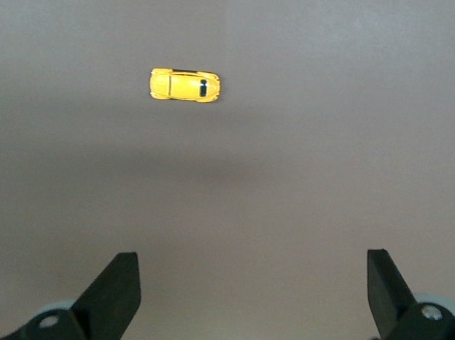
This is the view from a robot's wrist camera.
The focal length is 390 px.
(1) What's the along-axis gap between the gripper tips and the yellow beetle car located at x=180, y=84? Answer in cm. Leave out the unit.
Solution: 41.6
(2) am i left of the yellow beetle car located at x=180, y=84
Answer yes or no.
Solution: No.
